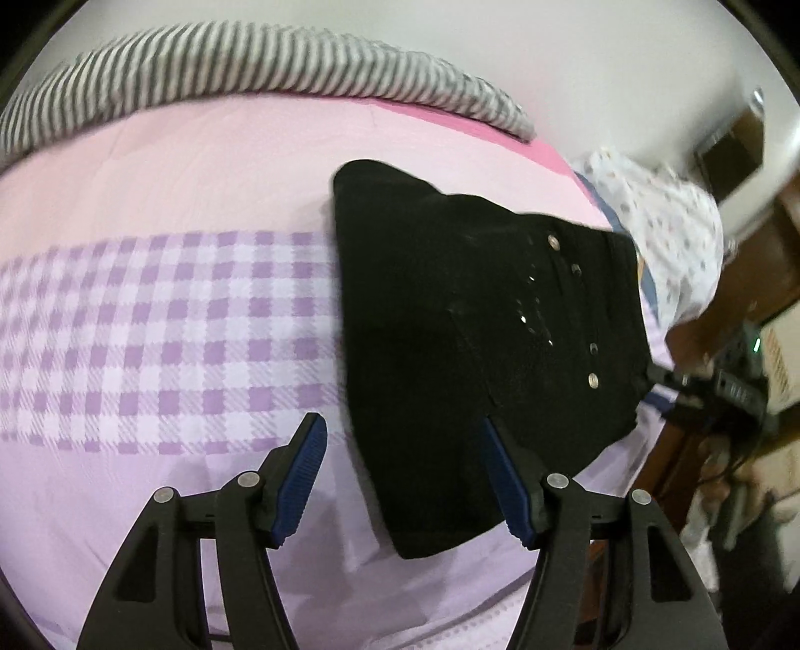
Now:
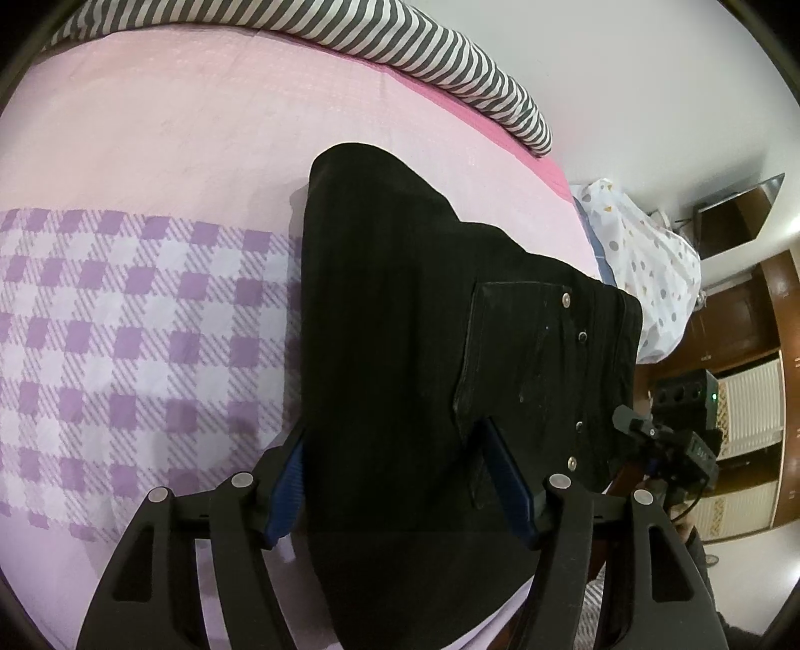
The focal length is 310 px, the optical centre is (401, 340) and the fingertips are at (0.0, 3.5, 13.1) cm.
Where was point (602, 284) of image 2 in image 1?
[588, 229]
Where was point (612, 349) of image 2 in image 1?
[610, 281]
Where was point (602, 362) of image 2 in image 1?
[603, 294]
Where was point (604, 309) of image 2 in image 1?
[591, 245]
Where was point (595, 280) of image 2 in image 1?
[580, 225]
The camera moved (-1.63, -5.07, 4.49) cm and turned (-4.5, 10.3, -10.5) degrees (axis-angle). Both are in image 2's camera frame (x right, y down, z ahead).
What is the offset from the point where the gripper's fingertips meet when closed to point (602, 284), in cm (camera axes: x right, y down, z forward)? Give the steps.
In image 1: (588, 229)
Lens distortion: too large to triangulate
Estimated depth ≈ 20.1 cm
Right of the camera ≈ 15.6 cm
Down from the camera ≈ -4.3 cm
From the fingertips = (right, down, depth) − fingertips = (15.6, -4.3, 20.1) − (0.0, 3.5, 13.1) = (15.6, -7.8, 7.0) cm
Between the fingers? no
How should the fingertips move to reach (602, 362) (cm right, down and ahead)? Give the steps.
In image 1: (603, 294)
Lens distortion: too large to triangulate
Estimated depth ≈ 19.6 cm
Right of the camera ≈ 15.1 cm
Down from the camera ≈ 1.7 cm
From the fingertips = (right, down, depth) − fingertips = (15.1, 1.7, 19.6) − (0.0, 3.5, 13.1) = (15.1, -1.8, 6.5) cm
Between the fingers? no
